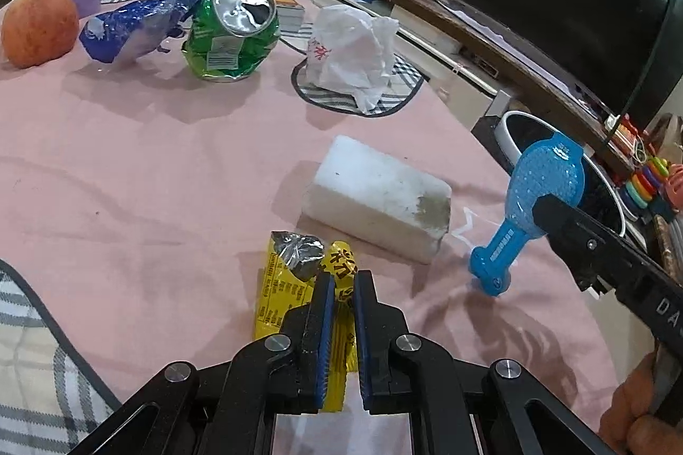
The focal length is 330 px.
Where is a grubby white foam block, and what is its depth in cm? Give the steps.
Location: (376, 200)
Edge pixels: (316, 171), (448, 231)
Size in the image = √((448 − 316)² + (231 − 171)²) = 145 px
Actual size ≈ 7.8 cm
Depth = focal length × actual size ÷ size in the image = 330 × 7.8 ÷ 145 = 17.8 cm
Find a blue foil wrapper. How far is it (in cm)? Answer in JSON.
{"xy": [139, 29], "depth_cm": 18.2}
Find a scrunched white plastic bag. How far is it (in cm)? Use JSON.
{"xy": [350, 53], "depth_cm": 24.6}
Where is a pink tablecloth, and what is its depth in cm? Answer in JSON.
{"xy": [118, 169], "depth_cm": 16.2}
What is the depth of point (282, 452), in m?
0.099
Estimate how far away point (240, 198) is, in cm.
17.7
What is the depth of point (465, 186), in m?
0.249
